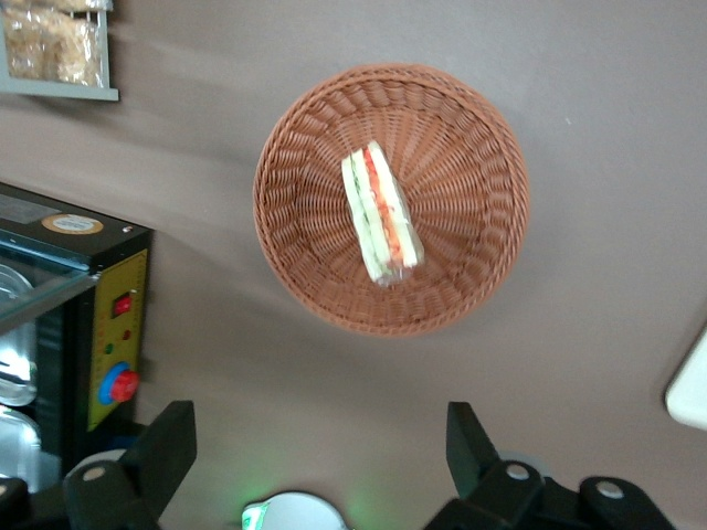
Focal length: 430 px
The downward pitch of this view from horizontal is 69°.
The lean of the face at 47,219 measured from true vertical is 0°.
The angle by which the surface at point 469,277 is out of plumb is 31°.
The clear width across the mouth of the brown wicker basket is 274 mm.
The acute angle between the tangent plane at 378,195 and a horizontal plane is 42°.
